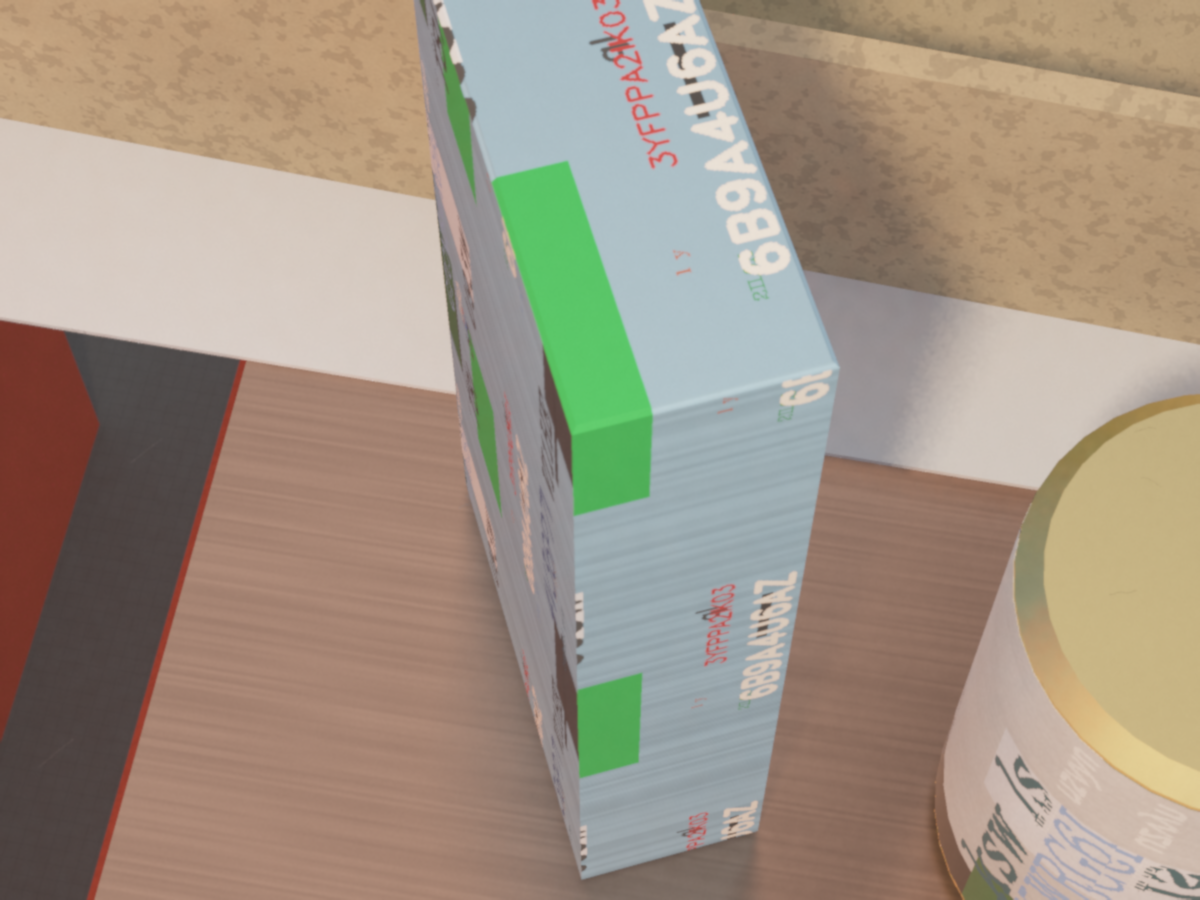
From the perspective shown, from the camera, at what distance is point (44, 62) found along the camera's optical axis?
1.724 ft

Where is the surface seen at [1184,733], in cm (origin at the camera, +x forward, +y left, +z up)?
(36.4, -8.8, -4.3)

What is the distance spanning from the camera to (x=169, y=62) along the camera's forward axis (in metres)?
0.515

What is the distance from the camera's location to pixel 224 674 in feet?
1.597

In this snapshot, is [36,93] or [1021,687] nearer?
[1021,687]

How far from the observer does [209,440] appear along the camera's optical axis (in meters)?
1.405

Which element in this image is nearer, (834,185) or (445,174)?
(445,174)

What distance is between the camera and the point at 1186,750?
1.189 feet

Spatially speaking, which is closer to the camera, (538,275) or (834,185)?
(538,275)

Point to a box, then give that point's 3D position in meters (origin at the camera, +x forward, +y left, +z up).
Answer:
[627,400], at (0.306, -0.004, 0.006)

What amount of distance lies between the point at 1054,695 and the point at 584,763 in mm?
84

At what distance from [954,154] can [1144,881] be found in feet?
0.517

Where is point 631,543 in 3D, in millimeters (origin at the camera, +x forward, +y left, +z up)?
(338, -4, -13)

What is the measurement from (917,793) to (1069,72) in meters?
0.178

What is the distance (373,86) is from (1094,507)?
0.645 feet

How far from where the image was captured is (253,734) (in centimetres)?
48.1

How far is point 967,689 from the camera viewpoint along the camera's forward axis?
0.431m

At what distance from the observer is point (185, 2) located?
19.46 inches
